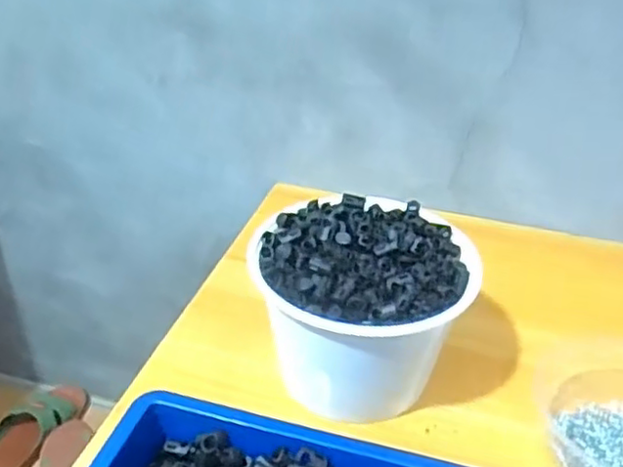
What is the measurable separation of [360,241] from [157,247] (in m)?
0.49

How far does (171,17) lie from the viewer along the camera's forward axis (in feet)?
2.43

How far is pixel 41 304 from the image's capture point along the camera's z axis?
1041 mm

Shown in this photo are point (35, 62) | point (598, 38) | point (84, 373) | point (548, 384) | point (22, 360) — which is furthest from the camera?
point (22, 360)

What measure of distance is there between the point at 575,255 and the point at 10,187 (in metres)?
0.76

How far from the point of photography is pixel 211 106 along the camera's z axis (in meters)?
0.79

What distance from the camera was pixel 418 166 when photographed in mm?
752

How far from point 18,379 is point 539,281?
95.9 centimetres

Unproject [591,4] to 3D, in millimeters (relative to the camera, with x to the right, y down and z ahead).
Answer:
(260, -213, 612)

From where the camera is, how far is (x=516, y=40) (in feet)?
2.10

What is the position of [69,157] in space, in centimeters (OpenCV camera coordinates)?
(-32.7, -10.3, 89.2)

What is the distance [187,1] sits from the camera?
726 mm

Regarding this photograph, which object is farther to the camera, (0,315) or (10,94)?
(0,315)

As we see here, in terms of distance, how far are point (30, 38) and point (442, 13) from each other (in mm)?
496

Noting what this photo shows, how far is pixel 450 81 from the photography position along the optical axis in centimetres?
67.9

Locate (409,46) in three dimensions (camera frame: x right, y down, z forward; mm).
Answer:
(99, -190, 668)

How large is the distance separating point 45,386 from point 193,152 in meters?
0.61

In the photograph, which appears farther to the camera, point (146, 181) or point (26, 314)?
point (26, 314)

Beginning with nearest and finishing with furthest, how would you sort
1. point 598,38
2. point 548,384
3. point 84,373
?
point 548,384, point 598,38, point 84,373

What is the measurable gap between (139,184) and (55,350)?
406 millimetres

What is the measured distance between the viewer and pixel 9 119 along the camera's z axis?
2.899 feet

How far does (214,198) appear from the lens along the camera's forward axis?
0.84 meters

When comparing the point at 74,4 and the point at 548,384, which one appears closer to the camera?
the point at 548,384
